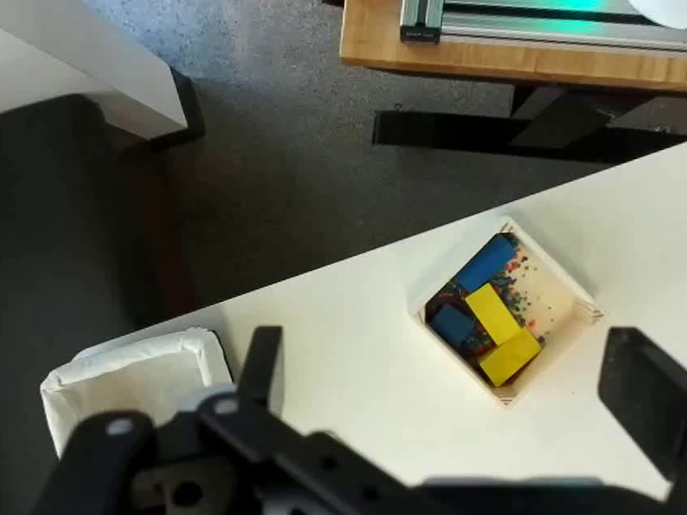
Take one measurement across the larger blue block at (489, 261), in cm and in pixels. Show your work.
Physical size ≈ 6.3 cm
Endpoints: (462, 287), (510, 242)
Size in the image = √((510 − 462)² + (287 − 242)²) = 66 px
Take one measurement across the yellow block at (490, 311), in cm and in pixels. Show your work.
Physical size ≈ 5.7 cm
Endpoints: (477, 291), (509, 338)
Size in the image = √((509 − 477)² + (338 − 291)²) = 57 px
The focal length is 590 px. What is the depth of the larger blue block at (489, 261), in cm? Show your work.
Distance = focal length × physical size / size in the image = 590 × 6.3 / 66 = 56.3 cm
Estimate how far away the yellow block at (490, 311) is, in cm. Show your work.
Distance = focal length × physical size / size in the image = 590 × 5.7 / 57 = 59.0 cm
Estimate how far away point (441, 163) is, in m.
1.329
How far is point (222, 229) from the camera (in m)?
1.415
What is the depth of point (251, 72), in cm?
137.0
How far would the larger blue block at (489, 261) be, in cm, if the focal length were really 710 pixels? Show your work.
Distance = focal length × physical size / size in the image = 710 × 6.3 / 66 = 67.8 cm
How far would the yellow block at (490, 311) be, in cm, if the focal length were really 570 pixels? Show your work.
Distance = focal length × physical size / size in the image = 570 × 5.7 / 57 = 57.0 cm
